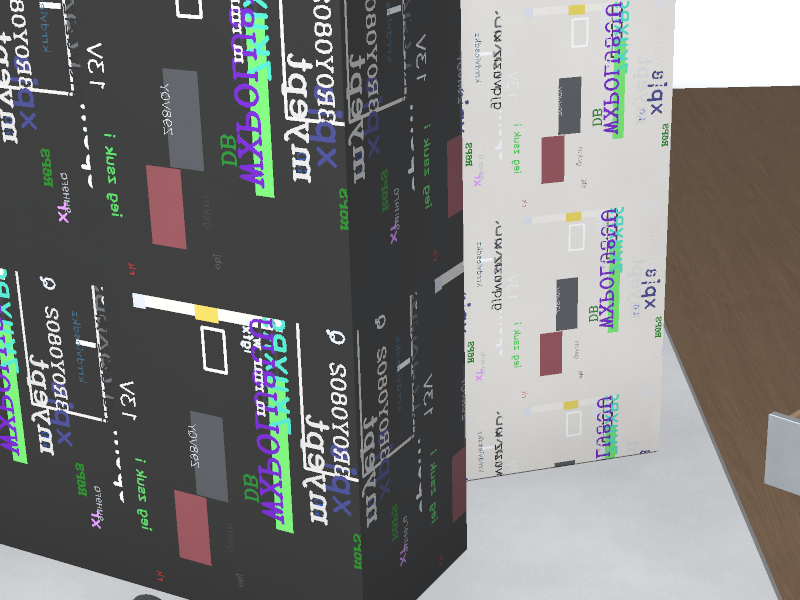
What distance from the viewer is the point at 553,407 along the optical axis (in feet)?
1.52

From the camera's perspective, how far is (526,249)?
442mm

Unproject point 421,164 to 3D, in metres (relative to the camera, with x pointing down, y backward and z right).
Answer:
(-0.033, -0.365, 0.005)

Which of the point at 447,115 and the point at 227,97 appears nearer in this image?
the point at 227,97

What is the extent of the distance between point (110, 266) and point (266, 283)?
4.7cm

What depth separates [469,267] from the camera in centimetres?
43.9

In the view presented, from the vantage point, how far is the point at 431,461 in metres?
0.40

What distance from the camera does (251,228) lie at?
35.3cm

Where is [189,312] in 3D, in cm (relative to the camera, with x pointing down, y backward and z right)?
(0.3, -37.0, -5.1)

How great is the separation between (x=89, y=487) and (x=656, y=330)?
17.5 cm

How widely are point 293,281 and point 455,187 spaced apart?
0.06 m

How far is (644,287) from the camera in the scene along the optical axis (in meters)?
0.46

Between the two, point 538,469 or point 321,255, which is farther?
point 538,469

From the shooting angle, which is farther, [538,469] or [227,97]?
[538,469]

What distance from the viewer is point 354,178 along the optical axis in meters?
0.34

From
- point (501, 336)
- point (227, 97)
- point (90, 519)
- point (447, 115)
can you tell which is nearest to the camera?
point (227, 97)

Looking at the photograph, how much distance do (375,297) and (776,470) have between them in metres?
1.61

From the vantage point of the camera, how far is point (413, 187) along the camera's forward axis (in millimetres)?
364

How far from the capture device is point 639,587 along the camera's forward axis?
0.40m

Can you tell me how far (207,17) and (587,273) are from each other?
0.16 m

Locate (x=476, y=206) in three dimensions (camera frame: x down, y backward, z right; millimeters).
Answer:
(-27, -433, 22)

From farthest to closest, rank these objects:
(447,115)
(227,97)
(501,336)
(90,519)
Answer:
(501,336) > (90,519) > (447,115) > (227,97)

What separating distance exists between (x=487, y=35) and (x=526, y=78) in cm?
1.7
